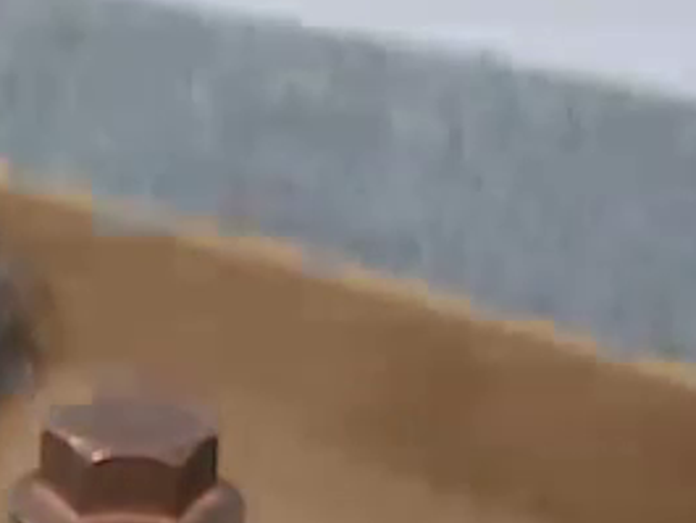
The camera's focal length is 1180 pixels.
Distance from camera: which is greater, the spot at pixel (61, 437) or the spot at pixel (552, 101)? Reply in plain English.

When the spot at pixel (61, 437) and the spot at pixel (552, 101) are compared by camera distance, the farther is the spot at pixel (552, 101).

Which sits in front relative to the camera, the spot at pixel (621, 437) or the spot at pixel (321, 190)? Reply in plain English.

Between the spot at pixel (621, 437) and the spot at pixel (321, 190), the one closer to the camera is the spot at pixel (621, 437).

What's the spatial distance between the spot at pixel (56, 387) and the spot at pixel (221, 385)? Reply in plain English.

The spot at pixel (221, 385) lies at a distance from the spot at pixel (56, 387) of about 3.5 cm.

From this vantage point, how far off is the spot at pixel (242, 408)? Reply in plain English.

In this image, the depth of the spot at pixel (242, 408) is roughly 21.2 cm.

Could you work out the distance between the spot at pixel (552, 101) and the spot at pixel (321, 190)? Reply in plain English.

In the real scene, the spot at pixel (552, 101) and the spot at pixel (321, 190) are separated by 7.3 cm, point to point.

please estimate depth for the spot at pixel (56, 387)
Reply in plain English.

Along the camera's viewing axis, the spot at pixel (56, 387) is 22.0 cm out.

What is the distance between the camera and the spot at pixel (221, 385)? Reply in plain English.

The estimated depth of the spot at pixel (221, 385) from the camera is 21.0 cm.

